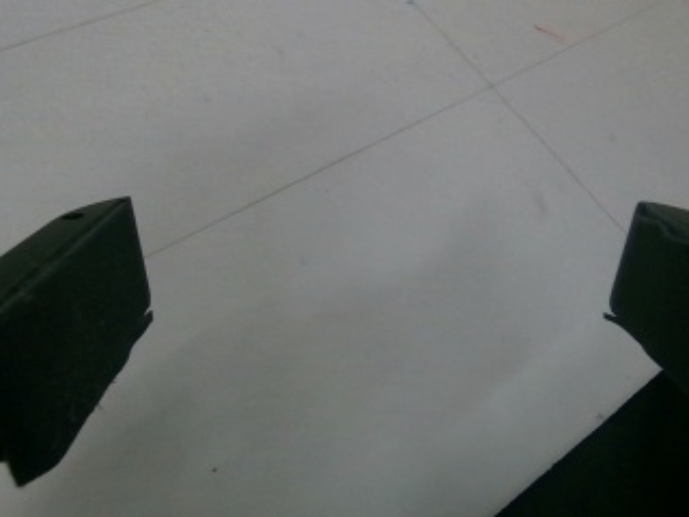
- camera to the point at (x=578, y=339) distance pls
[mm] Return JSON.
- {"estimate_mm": 134}
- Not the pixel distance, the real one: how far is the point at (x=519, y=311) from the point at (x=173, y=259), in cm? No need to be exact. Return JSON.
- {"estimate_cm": 10}
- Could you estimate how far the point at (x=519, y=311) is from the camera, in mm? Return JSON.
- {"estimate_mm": 135}
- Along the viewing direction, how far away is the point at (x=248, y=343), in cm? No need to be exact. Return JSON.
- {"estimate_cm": 12}
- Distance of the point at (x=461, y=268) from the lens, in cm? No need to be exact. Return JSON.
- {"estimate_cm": 14}
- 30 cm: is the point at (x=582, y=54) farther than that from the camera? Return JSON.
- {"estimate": false}
